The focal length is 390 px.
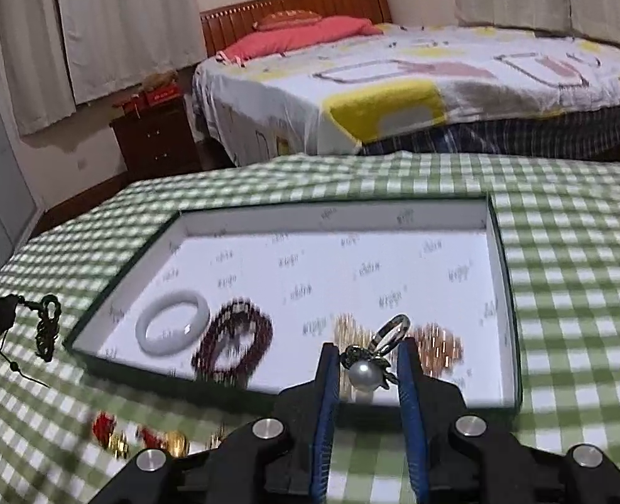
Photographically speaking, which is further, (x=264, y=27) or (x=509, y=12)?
(x=264, y=27)

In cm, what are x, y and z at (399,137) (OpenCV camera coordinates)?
(14.8, -19.4, 61.9)

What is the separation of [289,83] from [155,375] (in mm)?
702

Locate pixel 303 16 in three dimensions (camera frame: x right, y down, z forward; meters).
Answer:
(-0.089, -1.425, 2.031)

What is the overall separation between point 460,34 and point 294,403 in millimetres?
1860

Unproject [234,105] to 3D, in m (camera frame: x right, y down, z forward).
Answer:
(-0.254, -0.468, 1.169)

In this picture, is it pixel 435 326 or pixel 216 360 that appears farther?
pixel 216 360

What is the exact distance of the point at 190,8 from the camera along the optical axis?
199.6cm

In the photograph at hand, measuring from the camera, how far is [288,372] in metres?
0.244

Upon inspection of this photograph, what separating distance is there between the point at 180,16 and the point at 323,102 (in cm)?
208.0

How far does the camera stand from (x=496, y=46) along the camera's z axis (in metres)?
1.050

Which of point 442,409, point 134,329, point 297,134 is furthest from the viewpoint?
point 297,134

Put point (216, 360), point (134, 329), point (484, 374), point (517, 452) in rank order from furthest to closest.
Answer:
1. point (134, 329)
2. point (216, 360)
3. point (484, 374)
4. point (517, 452)

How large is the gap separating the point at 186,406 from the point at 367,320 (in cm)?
14.1

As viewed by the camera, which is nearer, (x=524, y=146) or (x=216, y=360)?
(x=216, y=360)

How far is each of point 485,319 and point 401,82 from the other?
51.4 centimetres

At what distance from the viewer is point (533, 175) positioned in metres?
0.432

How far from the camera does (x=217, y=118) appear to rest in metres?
1.664

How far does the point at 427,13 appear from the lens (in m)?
2.148

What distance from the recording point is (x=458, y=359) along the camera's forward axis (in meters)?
0.216

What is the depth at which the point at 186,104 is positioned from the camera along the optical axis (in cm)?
232.8

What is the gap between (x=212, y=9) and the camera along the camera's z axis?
215.4 cm

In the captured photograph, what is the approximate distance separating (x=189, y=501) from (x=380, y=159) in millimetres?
548
